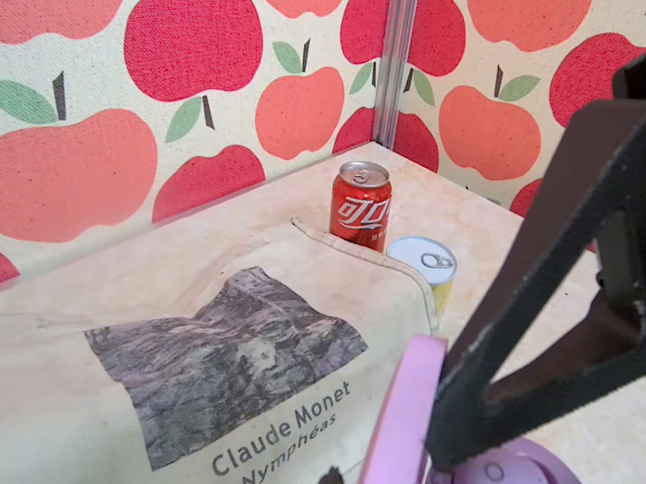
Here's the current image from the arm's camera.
the on-screen vertical direction for getting the red can at [359, 206] to the printed cloth bag at [128, 444] is down
Compared with the printed cloth bag at [128, 444], the red can at [359, 206] sits to the right in the photo.
toward the printed cloth bag at [128, 444], the camera-relative depth direction for the red can at [359, 206]: closer
